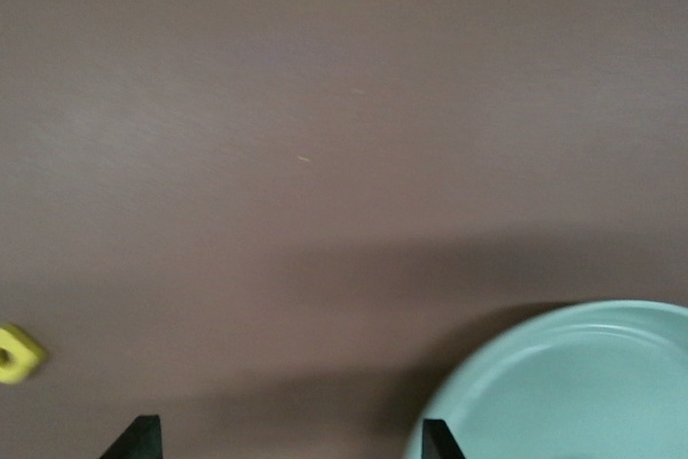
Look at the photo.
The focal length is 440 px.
gripper has to go left to reach the green plate seen at (595, 381)?
1. Yes 2. No
2
How far does the TCP still need to travel forward to reach the level of the green plate seen at (595, 381)?
1. 133 mm 2. 60 mm 3. 90 mm
2
